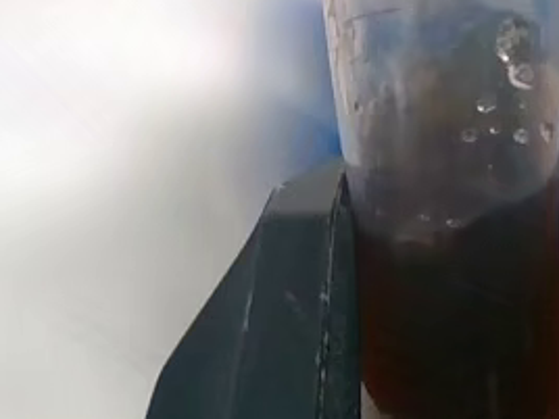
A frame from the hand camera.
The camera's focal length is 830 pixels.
The distance from the camera to the spot at (547, 328) is 81 mm.
Measured from the camera, the spot at (545, 344) is 81 mm away.
The spot at (414, 324) appears at a camera distance of 81 mm.
